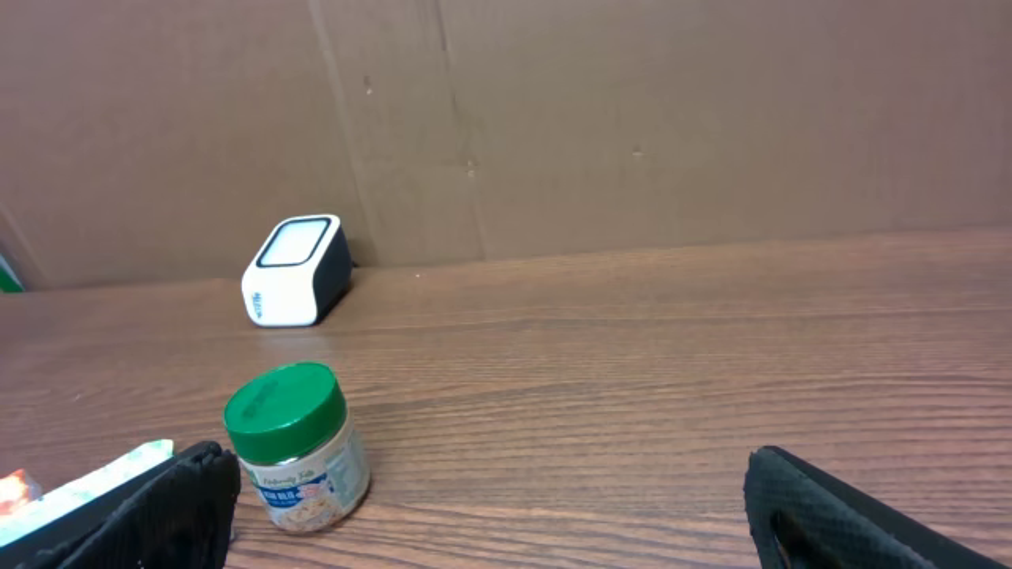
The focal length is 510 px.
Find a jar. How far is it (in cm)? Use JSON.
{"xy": [290, 425], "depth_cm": 27.9}
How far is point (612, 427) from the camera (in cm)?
35.5
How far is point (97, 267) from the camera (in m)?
0.817
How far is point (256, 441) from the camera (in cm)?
27.7
